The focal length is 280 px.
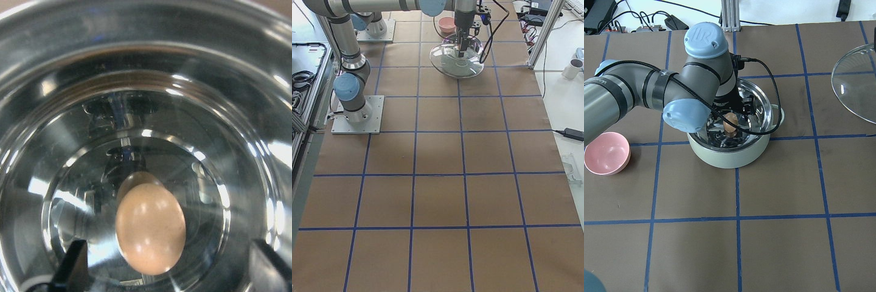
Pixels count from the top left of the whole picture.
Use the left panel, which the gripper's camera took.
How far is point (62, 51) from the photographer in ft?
0.401

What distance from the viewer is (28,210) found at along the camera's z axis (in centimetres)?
17.8

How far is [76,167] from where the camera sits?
189mm

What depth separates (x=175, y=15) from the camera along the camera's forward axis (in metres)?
0.116

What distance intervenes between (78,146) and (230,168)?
102 mm

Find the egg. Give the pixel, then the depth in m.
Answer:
(149,227), 0.160 m

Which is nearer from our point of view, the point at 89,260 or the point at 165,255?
the point at 165,255

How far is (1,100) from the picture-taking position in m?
0.131

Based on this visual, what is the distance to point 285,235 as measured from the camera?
170mm

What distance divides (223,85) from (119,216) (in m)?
0.096

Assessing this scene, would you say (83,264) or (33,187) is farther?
(33,187)

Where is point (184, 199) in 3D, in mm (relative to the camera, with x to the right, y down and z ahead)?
(27, 38, 199)

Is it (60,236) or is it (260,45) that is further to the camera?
(60,236)

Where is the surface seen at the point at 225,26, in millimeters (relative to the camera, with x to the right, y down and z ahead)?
(33, -50, 117)

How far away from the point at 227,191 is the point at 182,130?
0.054 m

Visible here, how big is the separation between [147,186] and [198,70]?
72mm

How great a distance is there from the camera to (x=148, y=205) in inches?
6.34

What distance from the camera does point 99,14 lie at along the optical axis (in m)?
0.115
